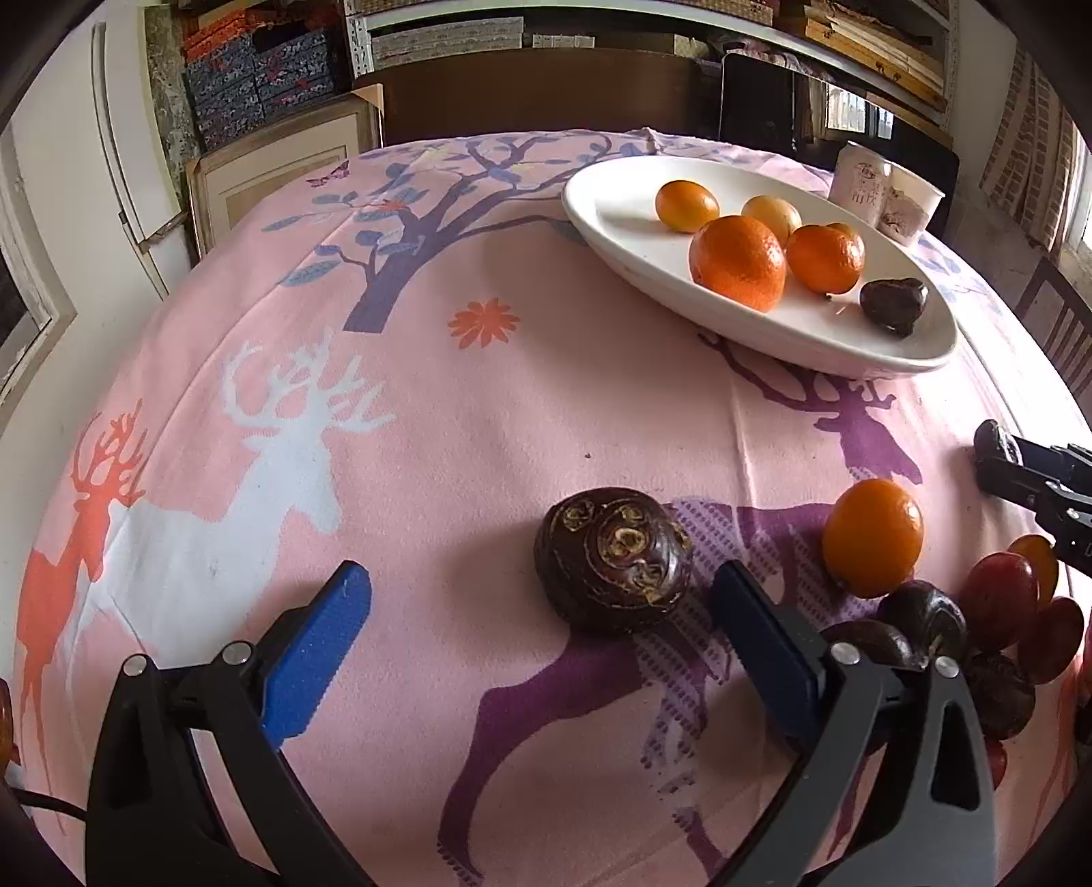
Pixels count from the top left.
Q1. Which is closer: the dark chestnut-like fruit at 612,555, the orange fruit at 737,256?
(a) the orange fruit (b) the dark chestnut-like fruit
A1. b

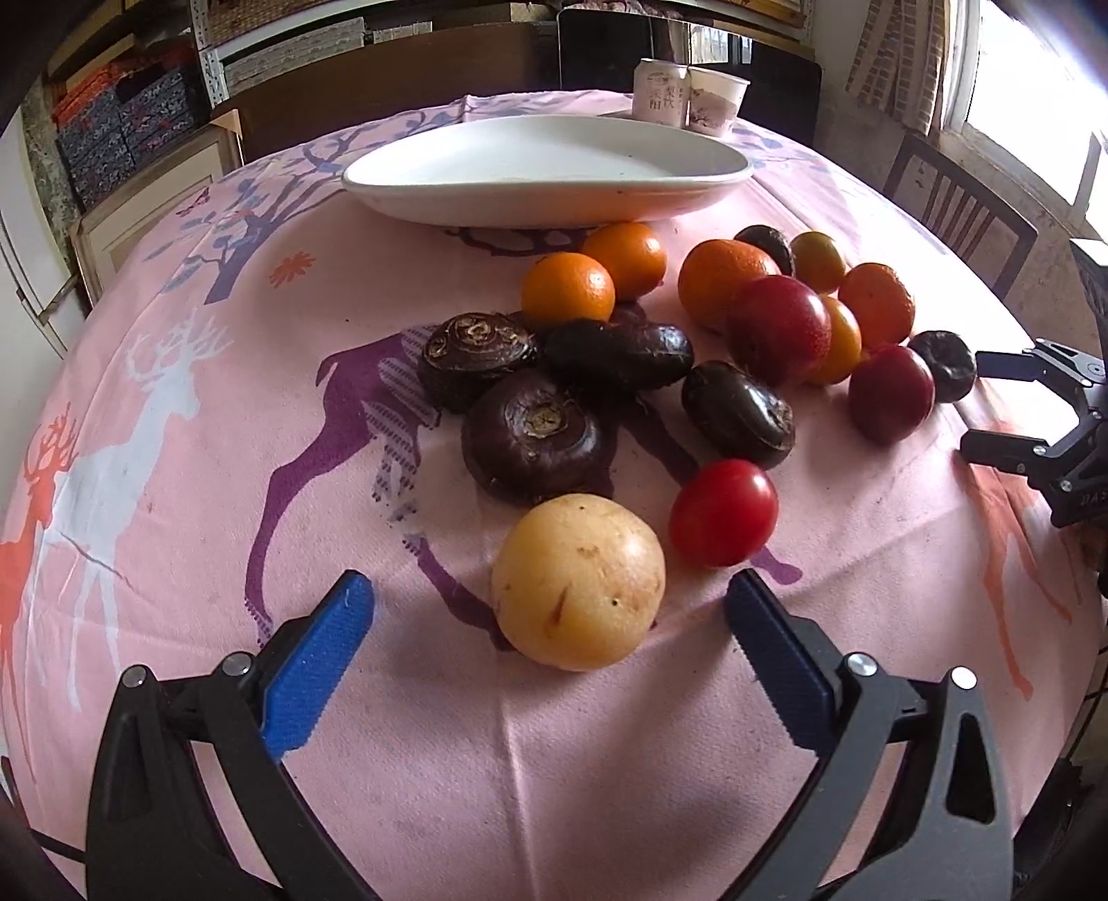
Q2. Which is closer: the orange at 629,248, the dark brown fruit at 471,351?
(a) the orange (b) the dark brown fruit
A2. b

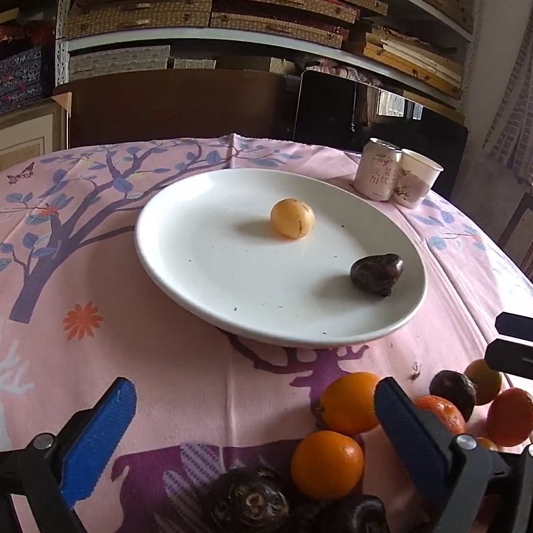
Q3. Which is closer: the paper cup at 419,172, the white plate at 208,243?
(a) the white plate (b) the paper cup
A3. a

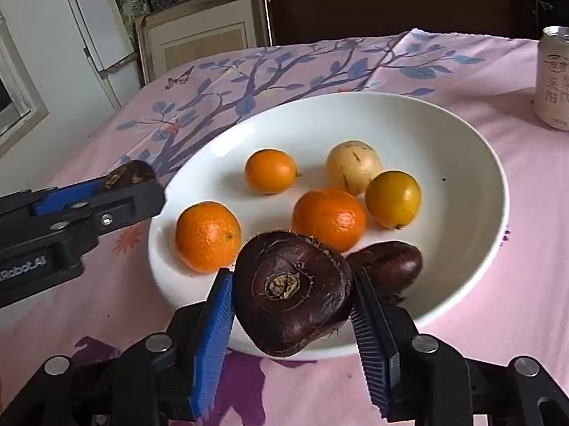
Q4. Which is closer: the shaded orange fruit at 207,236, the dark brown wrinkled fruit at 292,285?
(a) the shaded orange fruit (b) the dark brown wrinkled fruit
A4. b

